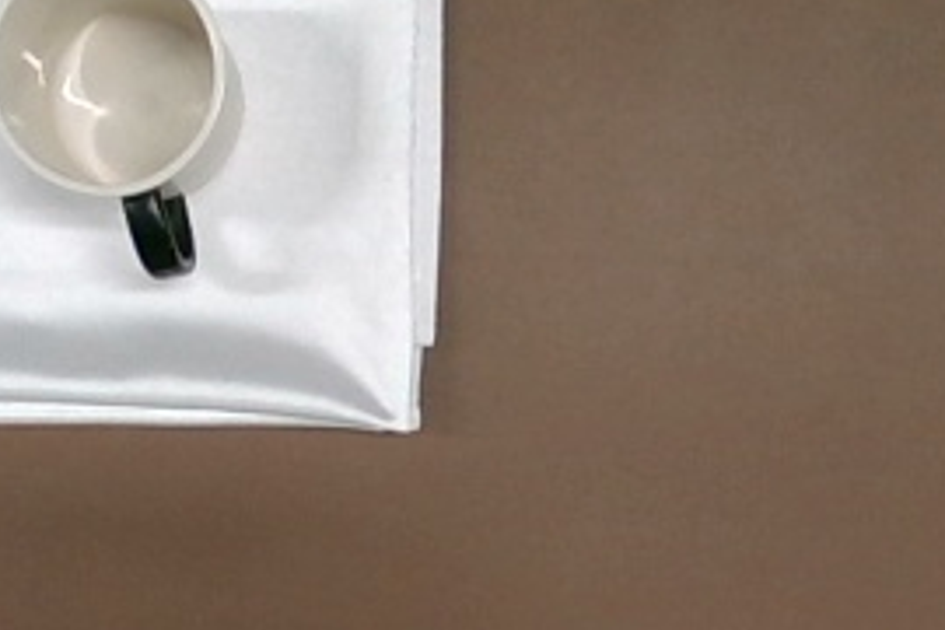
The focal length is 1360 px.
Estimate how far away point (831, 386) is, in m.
0.622
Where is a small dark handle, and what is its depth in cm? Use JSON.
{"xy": [159, 215], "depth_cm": 56.6}
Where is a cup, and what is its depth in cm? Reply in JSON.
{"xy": [110, 89], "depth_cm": 60.2}
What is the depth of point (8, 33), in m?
0.564
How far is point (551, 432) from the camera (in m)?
0.624
